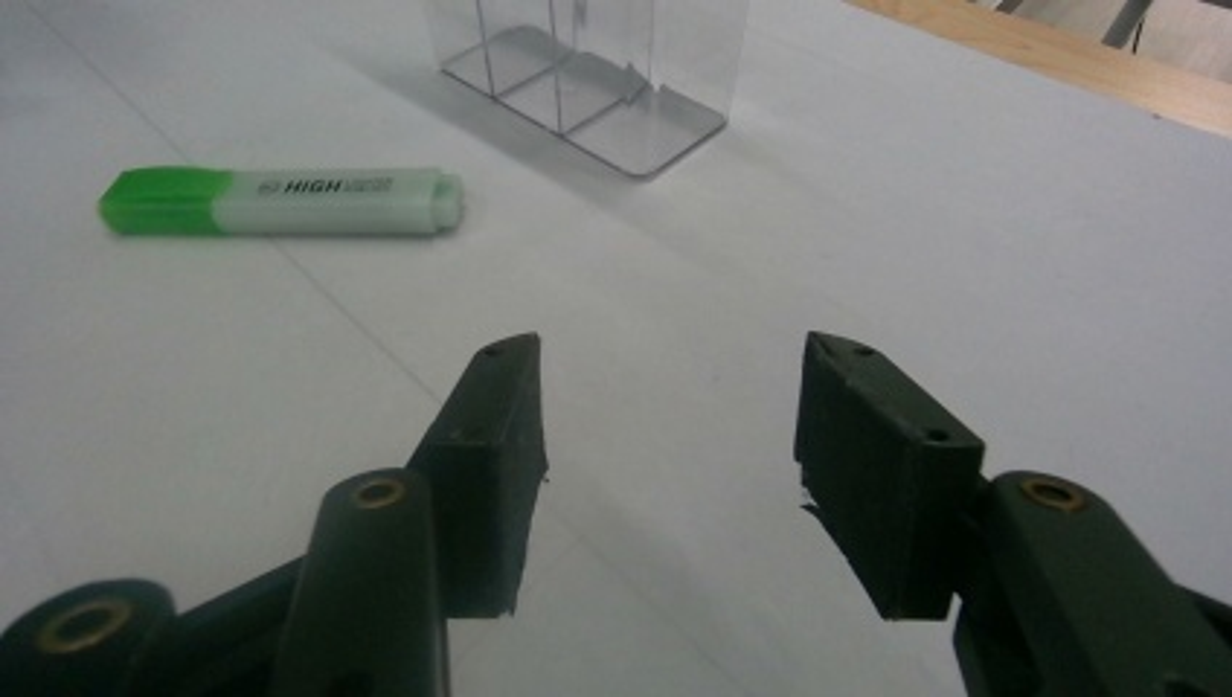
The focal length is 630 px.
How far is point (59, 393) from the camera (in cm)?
18.1
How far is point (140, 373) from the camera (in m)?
0.185
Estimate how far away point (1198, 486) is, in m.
0.163
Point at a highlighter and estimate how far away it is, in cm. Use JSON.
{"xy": [161, 198], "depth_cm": 21.3}
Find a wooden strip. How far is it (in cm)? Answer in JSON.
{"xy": [1175, 94], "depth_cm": 31.3}
